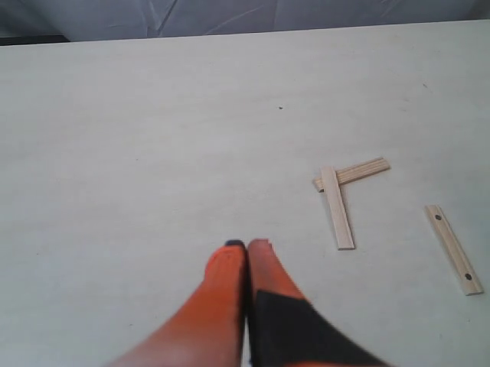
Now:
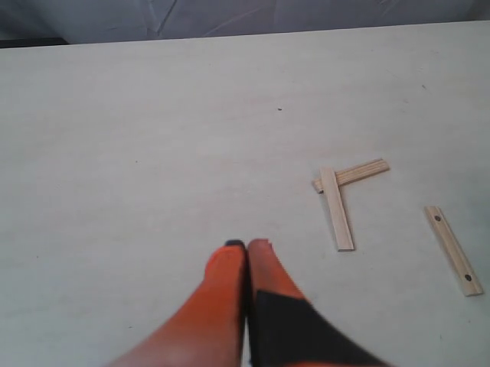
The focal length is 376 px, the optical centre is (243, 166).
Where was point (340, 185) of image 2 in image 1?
[340, 184]
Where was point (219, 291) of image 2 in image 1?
on the gripper
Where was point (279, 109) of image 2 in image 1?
[280, 108]
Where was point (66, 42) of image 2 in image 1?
[67, 40]
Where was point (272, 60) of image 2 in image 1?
[273, 58]
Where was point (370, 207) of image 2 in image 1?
[371, 206]
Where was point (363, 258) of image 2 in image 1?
[363, 256]
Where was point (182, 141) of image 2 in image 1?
[183, 139]
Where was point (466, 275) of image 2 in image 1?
[466, 274]
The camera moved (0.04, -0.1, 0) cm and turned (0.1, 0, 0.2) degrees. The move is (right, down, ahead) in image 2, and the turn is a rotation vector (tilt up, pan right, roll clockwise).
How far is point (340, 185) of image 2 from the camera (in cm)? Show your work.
Same point in image 1: (340, 184)
Lens distortion: small
Corrected for the turn = (340, 184) rotated by (-0.1, 0, -0.2) degrees = (340, 184)
Shift in y = 184 − 185 = -1 px, too small to triangulate
Estimated depth ≈ 48.2 cm
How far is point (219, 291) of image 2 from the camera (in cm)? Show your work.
Same point in image 1: it moves with the camera, so can't triangulate
Estimated depth ≈ 8.4 cm
